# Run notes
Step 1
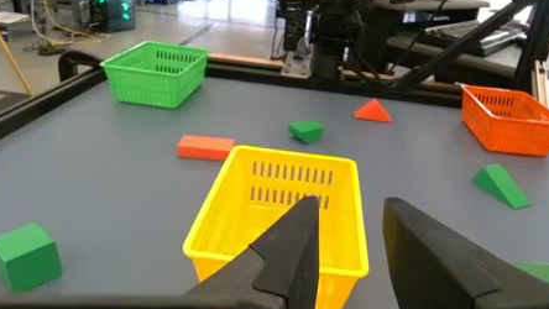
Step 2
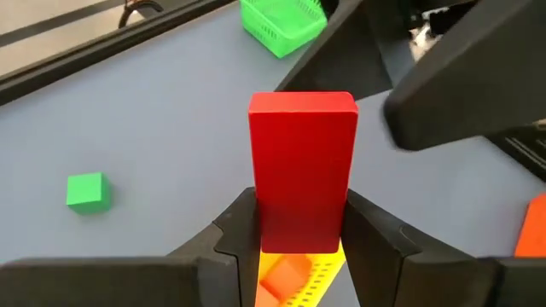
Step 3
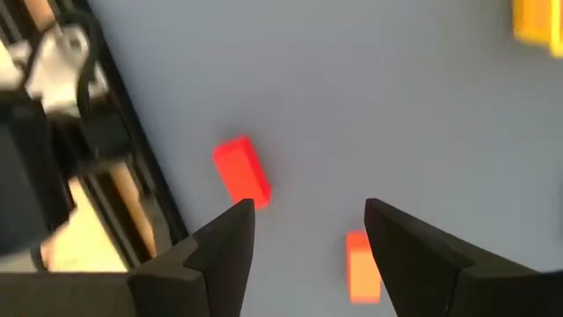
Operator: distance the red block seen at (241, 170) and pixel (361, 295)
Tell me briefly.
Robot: Close to 171 millimeters.
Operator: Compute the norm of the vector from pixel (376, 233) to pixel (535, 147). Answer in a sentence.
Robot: The distance is about 250 millimeters.
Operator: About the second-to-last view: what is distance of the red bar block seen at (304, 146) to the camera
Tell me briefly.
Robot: 81 millimeters from the camera.
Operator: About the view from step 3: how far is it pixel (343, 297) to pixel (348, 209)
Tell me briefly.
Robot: Roughly 110 millimeters.
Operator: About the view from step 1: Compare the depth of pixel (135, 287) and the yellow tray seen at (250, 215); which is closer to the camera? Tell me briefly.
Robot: Should be pixel (135, 287).
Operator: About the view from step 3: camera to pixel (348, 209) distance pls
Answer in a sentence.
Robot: It's 282 millimeters away.
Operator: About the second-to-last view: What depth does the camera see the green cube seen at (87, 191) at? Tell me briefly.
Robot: Somewhere near 268 millimeters.
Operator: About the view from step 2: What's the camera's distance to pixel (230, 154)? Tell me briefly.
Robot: Roughly 360 millimeters from the viewpoint.
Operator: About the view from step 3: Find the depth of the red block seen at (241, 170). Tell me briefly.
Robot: 246 millimeters, roughly.
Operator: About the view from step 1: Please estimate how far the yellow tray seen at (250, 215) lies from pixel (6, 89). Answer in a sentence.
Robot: It's about 3057 millimeters.
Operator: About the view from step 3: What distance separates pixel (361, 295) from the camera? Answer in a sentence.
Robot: Pixel (361, 295) sits about 279 millimeters away.
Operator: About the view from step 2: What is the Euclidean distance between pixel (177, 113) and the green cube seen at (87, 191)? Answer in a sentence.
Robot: It's about 146 millimeters.
